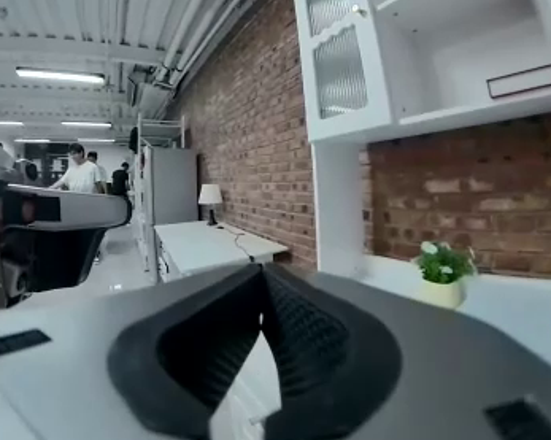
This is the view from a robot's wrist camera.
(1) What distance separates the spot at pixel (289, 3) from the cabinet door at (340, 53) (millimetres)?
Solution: 932 millimetres.
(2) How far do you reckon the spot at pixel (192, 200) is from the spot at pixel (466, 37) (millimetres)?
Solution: 2597 millimetres.
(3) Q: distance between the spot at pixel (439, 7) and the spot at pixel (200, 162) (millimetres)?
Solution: 2570 millimetres.
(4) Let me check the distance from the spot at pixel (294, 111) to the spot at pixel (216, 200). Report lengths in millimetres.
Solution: 1123 millimetres.
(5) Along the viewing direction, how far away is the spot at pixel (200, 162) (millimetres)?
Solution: 2605 millimetres.
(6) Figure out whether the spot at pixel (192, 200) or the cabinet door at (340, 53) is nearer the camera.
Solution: The cabinet door at (340, 53).
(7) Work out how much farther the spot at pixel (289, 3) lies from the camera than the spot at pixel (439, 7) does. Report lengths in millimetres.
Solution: 643 millimetres.
